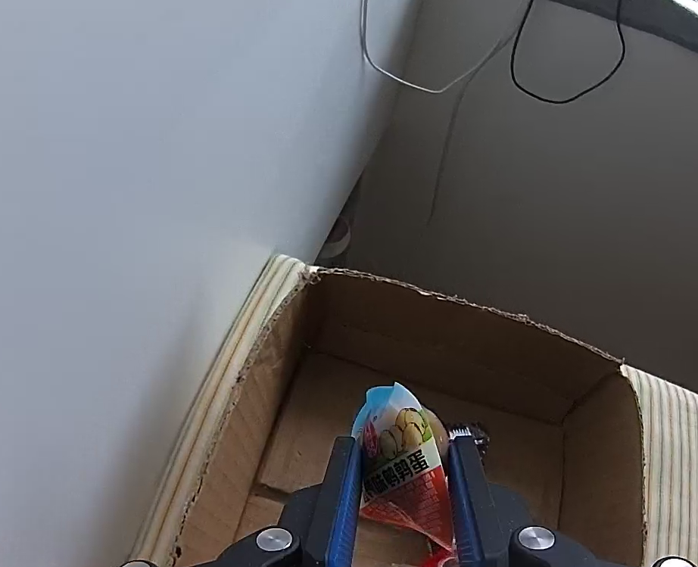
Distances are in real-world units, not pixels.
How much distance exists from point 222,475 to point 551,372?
0.531ft

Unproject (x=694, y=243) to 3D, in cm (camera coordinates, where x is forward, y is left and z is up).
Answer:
(56.0, -51.4, 7.5)

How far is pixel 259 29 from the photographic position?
0.551ft

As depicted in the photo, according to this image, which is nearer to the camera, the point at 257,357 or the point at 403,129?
the point at 257,357

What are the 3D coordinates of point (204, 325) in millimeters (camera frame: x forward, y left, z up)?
(223, 72, -19)

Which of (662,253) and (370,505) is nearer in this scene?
(370,505)

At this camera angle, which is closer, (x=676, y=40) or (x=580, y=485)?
(x=580, y=485)

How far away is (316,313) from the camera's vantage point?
0.737ft

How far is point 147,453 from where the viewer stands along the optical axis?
0.612 feet

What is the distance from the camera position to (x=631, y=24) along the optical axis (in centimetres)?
40.6

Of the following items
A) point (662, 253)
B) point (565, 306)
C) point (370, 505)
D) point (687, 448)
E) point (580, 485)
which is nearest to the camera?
point (370, 505)

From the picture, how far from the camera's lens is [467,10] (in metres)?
0.47

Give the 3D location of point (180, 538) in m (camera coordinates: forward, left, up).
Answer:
(0.130, 0.058, -0.081)

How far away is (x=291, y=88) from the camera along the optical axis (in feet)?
0.76

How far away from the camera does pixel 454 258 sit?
2.455 feet

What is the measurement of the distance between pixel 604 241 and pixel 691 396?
1.353 ft

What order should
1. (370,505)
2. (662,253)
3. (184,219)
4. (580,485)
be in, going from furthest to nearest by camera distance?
(662,253)
(580,485)
(184,219)
(370,505)

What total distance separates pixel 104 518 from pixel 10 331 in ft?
0.34

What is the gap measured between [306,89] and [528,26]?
36.0cm

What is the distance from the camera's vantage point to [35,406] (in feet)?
0.34

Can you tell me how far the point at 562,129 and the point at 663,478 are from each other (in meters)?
0.46

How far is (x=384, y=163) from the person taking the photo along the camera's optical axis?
0.66 metres

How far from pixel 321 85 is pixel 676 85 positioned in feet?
1.48
